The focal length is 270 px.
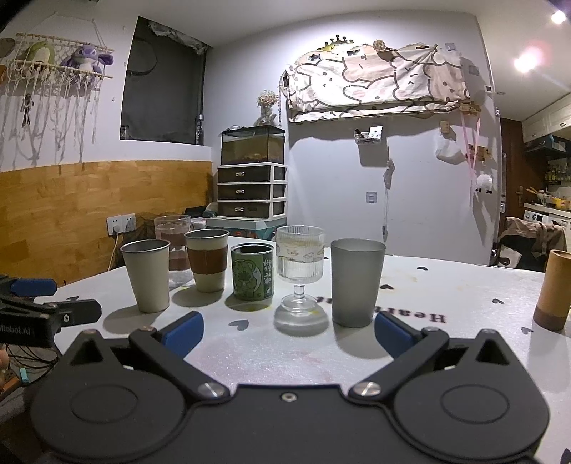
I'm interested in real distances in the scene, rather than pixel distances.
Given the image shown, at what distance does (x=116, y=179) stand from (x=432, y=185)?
1499 millimetres

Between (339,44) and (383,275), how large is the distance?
1.299m

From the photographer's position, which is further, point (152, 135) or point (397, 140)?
point (152, 135)

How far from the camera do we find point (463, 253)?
43.01 inches

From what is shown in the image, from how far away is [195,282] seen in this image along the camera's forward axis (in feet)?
1.651

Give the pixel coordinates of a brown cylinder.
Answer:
[555, 289]

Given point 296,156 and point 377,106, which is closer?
point 377,106

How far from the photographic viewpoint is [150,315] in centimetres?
36.4

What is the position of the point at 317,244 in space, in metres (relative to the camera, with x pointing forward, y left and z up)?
(0.375, -0.035, 0.007)

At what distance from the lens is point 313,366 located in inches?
10.68

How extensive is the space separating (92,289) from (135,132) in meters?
1.087

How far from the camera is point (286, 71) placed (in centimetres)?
126.0

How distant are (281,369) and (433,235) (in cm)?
113.6

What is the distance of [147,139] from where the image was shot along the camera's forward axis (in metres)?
1.220

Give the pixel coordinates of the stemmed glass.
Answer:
[300,271]

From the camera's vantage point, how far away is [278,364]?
27.6 cm

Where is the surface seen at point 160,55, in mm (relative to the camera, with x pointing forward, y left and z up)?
(1151, 805, 1178)

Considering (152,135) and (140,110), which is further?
(152,135)

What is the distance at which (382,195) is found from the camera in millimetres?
1231
